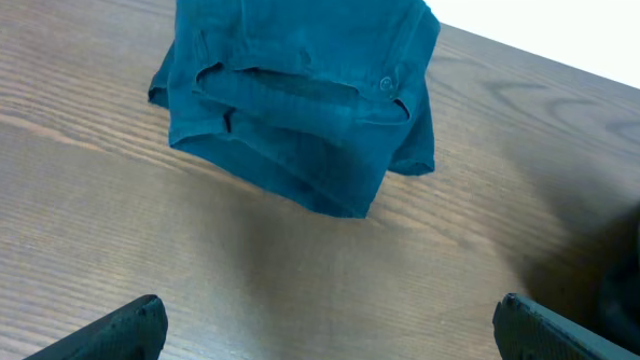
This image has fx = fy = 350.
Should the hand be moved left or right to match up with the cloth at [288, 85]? left
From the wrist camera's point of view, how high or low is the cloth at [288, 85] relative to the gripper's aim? up: 1.0cm
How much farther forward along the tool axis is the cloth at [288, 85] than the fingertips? 29.9cm
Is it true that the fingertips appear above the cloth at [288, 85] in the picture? no
